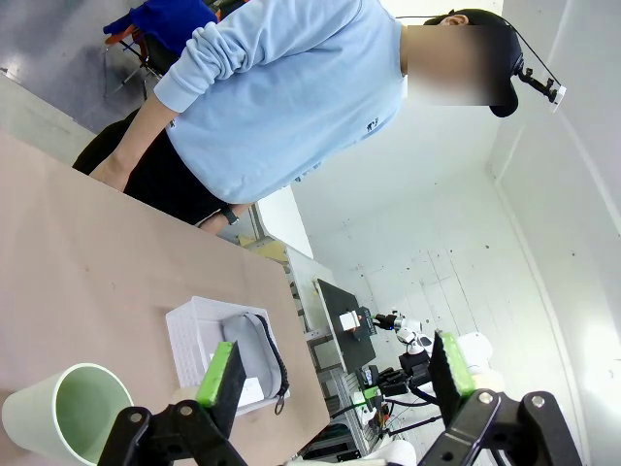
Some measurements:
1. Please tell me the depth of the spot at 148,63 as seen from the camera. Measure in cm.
189.0 centimetres.
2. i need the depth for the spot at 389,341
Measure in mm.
2957 millimetres.
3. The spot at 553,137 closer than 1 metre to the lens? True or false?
False.
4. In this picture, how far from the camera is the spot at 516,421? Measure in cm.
8.5 centimetres.
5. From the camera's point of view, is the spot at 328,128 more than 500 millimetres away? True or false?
True.
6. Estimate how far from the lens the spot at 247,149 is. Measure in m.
0.703 metres.
